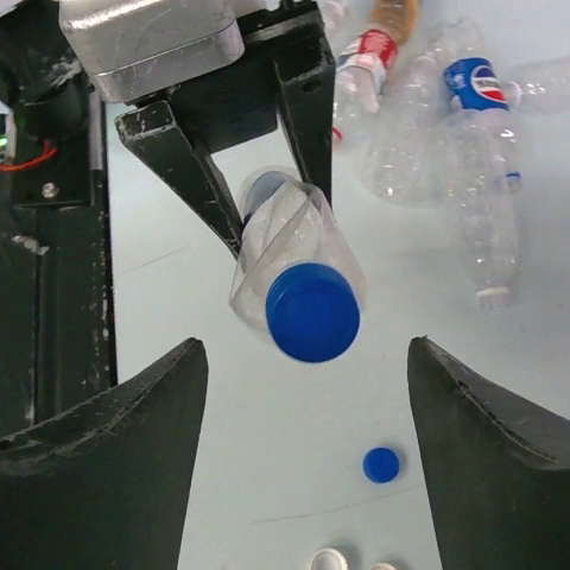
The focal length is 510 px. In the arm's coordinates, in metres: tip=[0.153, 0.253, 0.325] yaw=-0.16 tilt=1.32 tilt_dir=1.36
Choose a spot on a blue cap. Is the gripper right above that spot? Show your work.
Blue cap: at (312, 309)
Where the gripper would land: (303, 352)
Error right in the picture ≈ 0.002 m
Error up in the picture ≈ 0.012 m
Picture right, in the arm's axes = (cos(yaw), sin(yaw)) = (cos(-0.16), sin(-0.16)) = (0.987, -0.159)
Picture up, in the arm's axes = (-sin(yaw), cos(yaw)) = (0.159, 0.987)
Move = error right × picture right + error up × picture up = 0.002 × (0.987, -0.159) + 0.012 × (0.159, 0.987) = (0.004, 0.012) m
Target = tip + move = (0.153, 0.253) + (0.004, 0.012) = (0.157, 0.265) m
Length of the move = √(0.004² + 0.012²) = 0.013 m
Lined up (within 0.02 m)? 0.013 < 0.02, so yes
